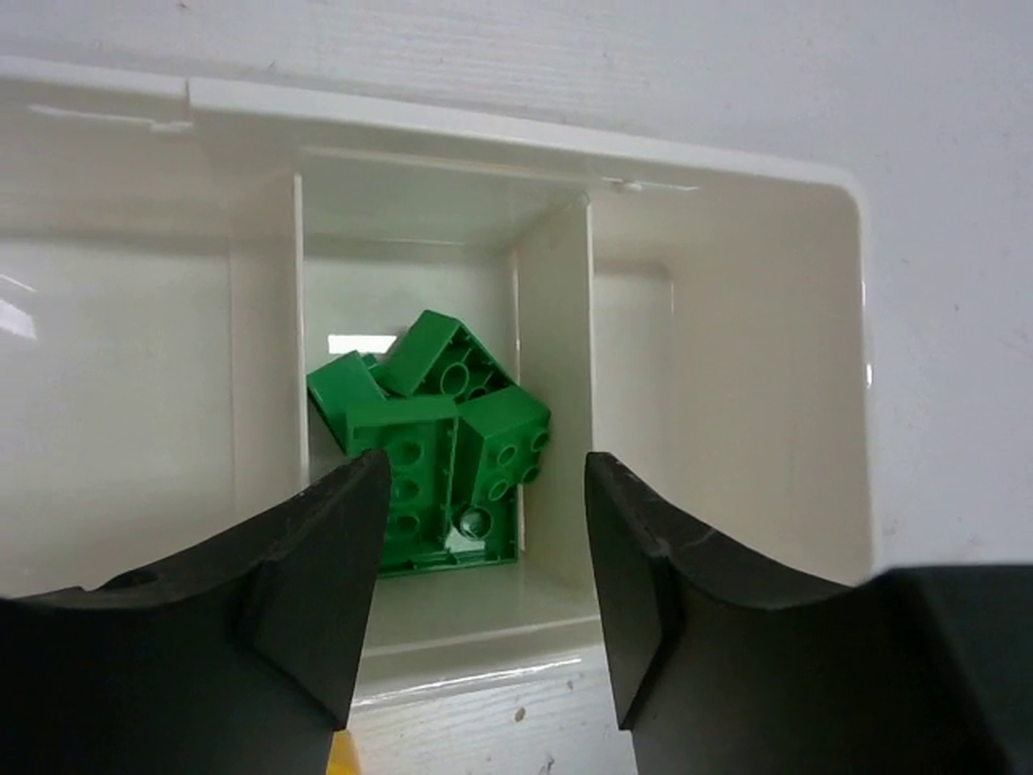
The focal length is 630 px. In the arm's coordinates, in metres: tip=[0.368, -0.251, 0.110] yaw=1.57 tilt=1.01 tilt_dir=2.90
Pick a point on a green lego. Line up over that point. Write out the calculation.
Green lego: pixel (439, 359)
Going straight down, the gripper lands at: (438, 459)
Offset right in the picture ≈ 0.001 m
Offset up in the picture ≈ 0.033 m
Picture right, in the arm's axes = (cos(yaw), sin(yaw)) = (cos(1.57), sin(1.57)) = (0.001, 1.000)
Picture up, in the arm's axes = (-sin(yaw), cos(yaw)) = (-1.000, 0.001)
Move = offset right × picture right + offset up × picture up = 0.001 × (0.001, 1.000) + 0.033 × (-1.000, 0.001) = (-0.033, 0.001) m
Target = tip + move = (0.368, -0.251) + (-0.033, 0.001) = (0.335, -0.250) m
Distance to move = √((-0.033)² + 0.001²) = 0.033 m
Lined up already (within 0.02 m)? 0.033 ≥ 0.02, so no
